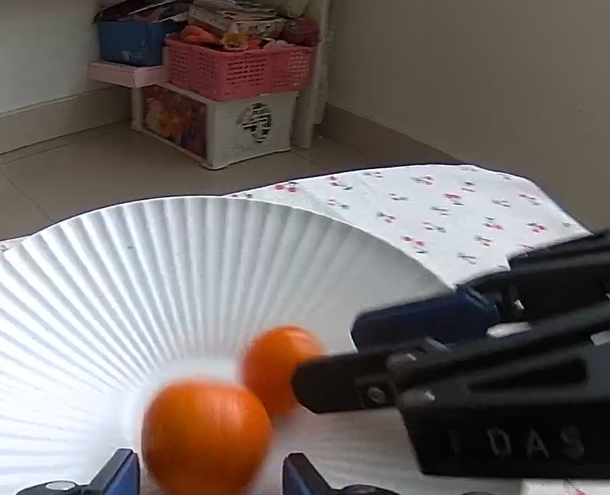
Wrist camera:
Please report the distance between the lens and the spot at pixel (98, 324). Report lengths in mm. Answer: Approximately 203 millimetres.
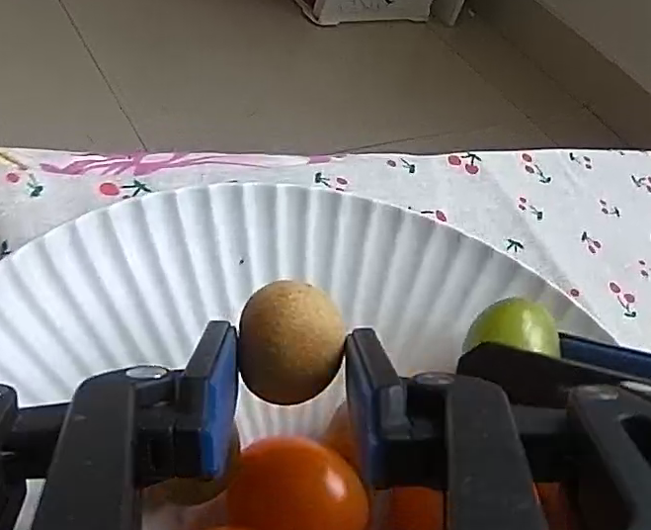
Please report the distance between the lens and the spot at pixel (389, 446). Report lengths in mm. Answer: Approximately 103 millimetres.
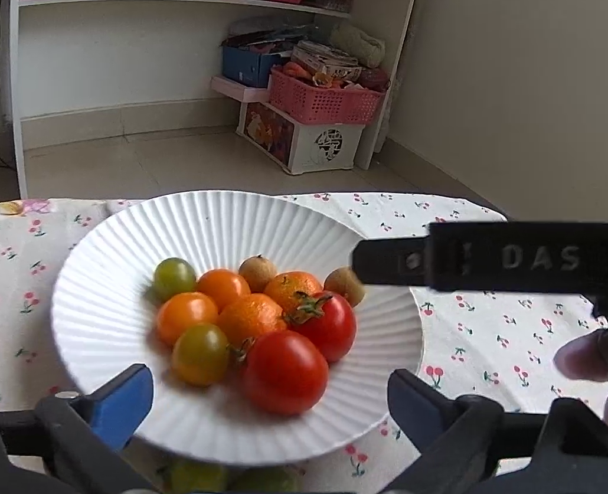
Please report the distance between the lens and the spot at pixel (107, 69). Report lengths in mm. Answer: Approximately 1086 millimetres.
